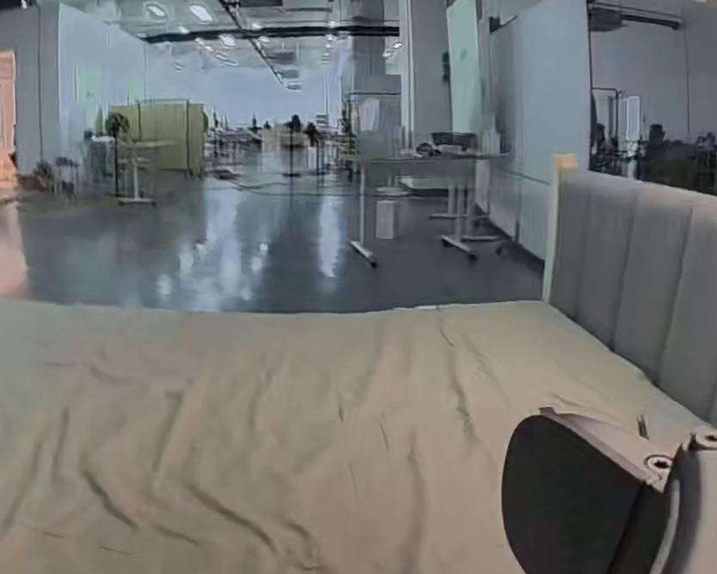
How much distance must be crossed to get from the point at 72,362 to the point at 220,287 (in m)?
2.071

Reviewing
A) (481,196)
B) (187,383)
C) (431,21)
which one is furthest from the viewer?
(431,21)

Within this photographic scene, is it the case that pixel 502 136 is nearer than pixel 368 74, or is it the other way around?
pixel 502 136

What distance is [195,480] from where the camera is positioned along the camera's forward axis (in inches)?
24.39

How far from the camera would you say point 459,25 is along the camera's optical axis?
4100 millimetres

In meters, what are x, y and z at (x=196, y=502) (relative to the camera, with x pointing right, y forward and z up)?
(-0.189, 0.578, -0.284)

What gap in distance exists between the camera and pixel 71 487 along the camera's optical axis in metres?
0.550

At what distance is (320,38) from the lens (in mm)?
6926

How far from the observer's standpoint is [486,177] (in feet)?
14.971

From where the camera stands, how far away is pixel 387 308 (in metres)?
2.683

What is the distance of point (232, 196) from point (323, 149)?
1.895m

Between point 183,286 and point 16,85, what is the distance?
5707 mm

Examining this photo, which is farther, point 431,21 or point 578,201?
point 431,21

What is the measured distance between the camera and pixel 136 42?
664.0cm

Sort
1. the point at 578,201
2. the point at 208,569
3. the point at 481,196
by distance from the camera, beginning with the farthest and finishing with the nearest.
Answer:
the point at 481,196 > the point at 578,201 > the point at 208,569

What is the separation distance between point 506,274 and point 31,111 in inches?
267.95

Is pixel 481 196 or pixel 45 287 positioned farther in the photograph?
pixel 481 196

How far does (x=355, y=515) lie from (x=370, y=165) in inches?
112.72

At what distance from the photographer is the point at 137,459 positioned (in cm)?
63.5

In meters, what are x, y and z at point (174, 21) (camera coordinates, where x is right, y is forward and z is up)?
(-2.866, 6.727, 4.292)

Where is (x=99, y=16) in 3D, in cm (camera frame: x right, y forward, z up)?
(-414.1, 639.8, 442.8)

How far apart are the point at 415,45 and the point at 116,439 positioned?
19.945 feet

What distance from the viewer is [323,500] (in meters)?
0.614
